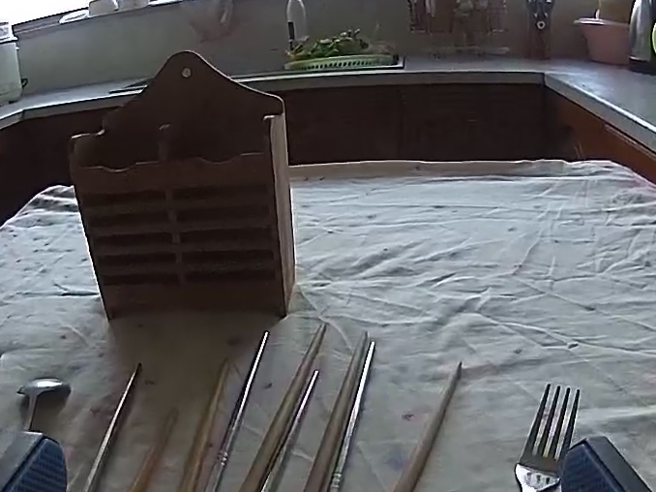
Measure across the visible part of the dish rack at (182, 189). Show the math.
True size ~ 19.0 cm
Edge pixels: (173, 55), (187, 308)
Size in the image = sqrt((187 - 173)**2 + (308 - 55)**2) = 253 px
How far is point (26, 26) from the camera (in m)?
2.101
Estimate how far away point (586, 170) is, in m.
0.655
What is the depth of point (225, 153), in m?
0.439
